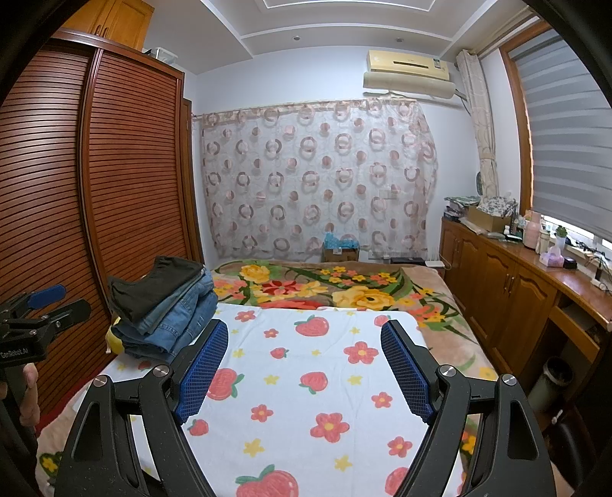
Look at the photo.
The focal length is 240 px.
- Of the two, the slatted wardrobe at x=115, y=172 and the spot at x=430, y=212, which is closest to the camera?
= slatted wardrobe at x=115, y=172
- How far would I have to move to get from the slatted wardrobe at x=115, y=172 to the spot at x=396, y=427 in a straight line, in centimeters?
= 124.1
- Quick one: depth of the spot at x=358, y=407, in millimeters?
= 322
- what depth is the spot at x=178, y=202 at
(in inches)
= 49.7
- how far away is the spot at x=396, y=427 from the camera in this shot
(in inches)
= 10.8
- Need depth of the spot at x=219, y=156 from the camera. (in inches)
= 83.0
